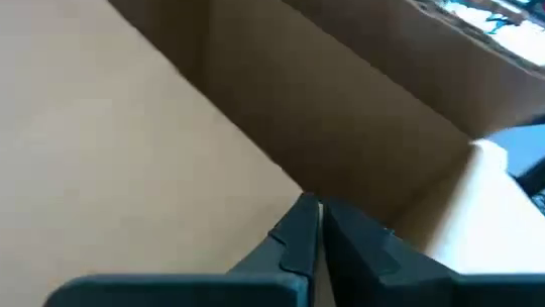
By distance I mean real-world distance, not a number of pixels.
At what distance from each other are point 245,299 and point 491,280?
0.026 m

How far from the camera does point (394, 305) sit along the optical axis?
0.049m

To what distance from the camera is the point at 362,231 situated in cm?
7.5

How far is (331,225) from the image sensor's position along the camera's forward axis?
86mm

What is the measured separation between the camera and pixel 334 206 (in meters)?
0.091

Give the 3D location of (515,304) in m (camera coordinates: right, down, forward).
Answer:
(0.026, 0.016, 0.033)

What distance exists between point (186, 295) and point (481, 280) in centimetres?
3.2

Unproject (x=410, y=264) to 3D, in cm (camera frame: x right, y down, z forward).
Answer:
(2.6, 2.1, 6.0)

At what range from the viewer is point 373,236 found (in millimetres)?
72

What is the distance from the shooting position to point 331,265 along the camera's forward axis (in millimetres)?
89

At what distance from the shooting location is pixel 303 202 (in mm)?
96

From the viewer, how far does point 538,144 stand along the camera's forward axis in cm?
52.3

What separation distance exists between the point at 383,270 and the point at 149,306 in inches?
1.62
